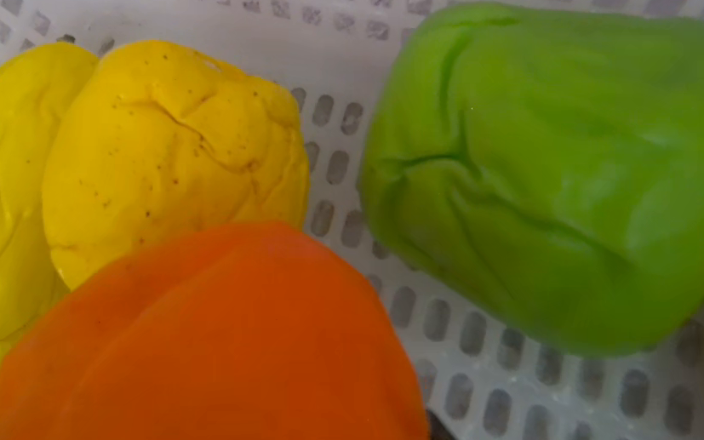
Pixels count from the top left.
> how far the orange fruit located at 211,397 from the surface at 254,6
13.4 cm
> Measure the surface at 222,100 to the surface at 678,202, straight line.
8.5 cm
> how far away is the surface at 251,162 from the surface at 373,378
6.0 cm
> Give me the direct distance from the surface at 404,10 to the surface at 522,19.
4.1 cm
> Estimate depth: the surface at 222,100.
12.5 cm
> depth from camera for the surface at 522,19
13.0 cm
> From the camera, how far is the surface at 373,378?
8.7 cm
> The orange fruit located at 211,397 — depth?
7.3 cm
